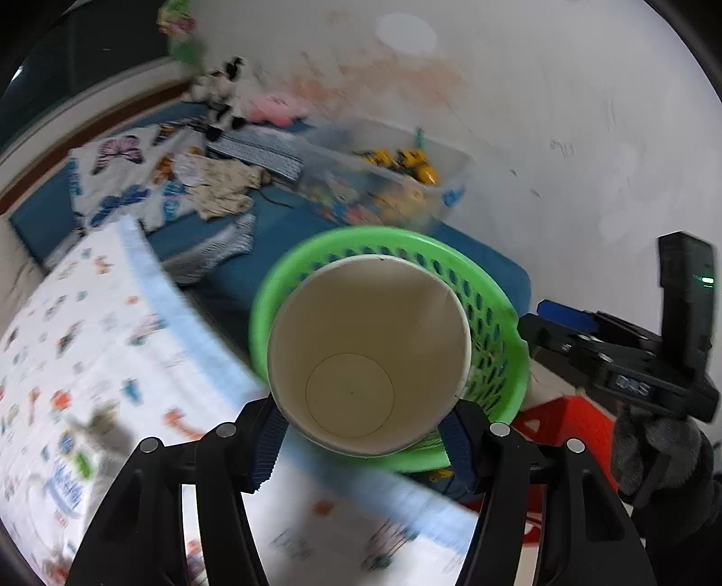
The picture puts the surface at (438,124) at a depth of 66.8 centimeters.
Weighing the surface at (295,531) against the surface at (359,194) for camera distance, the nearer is the surface at (295,531).
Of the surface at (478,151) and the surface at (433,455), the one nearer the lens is the surface at (433,455).
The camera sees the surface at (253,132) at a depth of 82.9 centimeters.
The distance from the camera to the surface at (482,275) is 31.1 centimeters.
